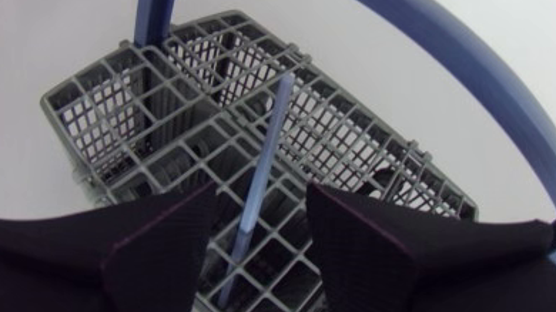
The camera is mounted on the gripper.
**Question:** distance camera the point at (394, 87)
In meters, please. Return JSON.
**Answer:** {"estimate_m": 0.428}

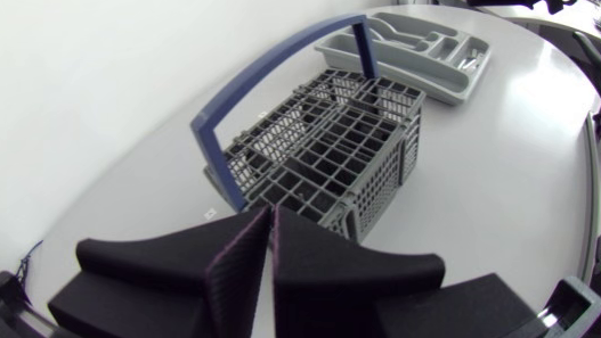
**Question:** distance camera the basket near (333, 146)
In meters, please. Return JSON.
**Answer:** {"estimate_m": 0.235}

